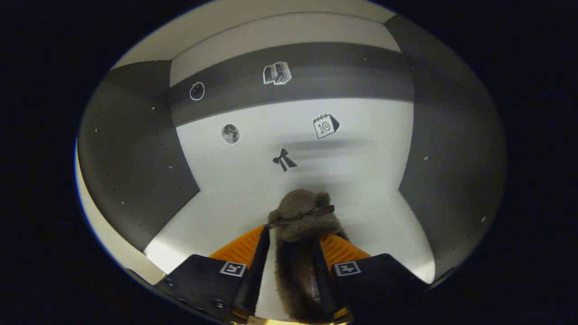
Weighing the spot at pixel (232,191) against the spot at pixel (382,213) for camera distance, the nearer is the spot at pixel (382,213).
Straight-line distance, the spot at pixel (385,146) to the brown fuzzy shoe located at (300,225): 21 centimetres.
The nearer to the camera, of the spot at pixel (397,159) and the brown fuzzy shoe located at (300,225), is the brown fuzzy shoe located at (300,225).
